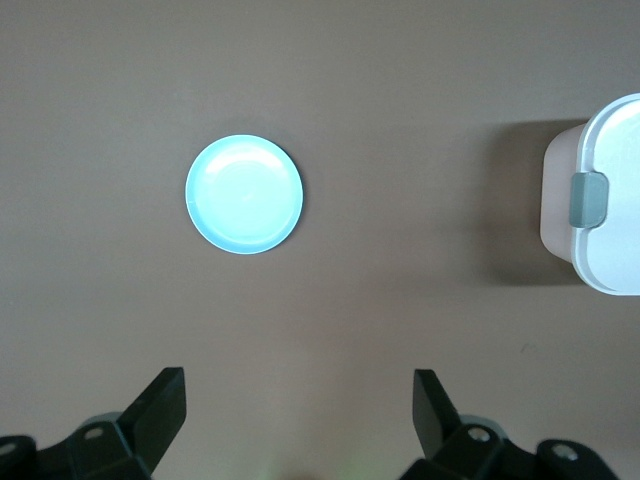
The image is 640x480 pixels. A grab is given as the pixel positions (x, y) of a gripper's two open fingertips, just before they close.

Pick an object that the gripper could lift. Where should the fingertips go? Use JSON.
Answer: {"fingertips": [[231, 130], [237, 160]]}

